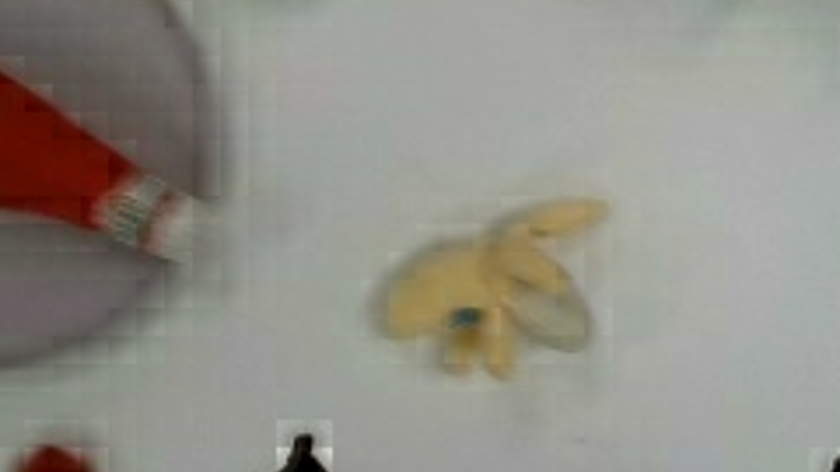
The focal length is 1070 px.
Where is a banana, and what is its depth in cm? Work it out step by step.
Pixel: (488, 298)
Edge pixels: (478, 232), (522, 343)
Span in pixels = sqrt((522 - 478)^2 + (343 - 232)^2) = 119 px
True span ≈ 6.7 cm
Depth = focal length * true span / span in pixels = 1070 * 6.7 / 119 = 60.2 cm
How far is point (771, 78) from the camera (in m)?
0.612
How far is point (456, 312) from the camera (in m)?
0.602
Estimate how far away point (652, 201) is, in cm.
61.0
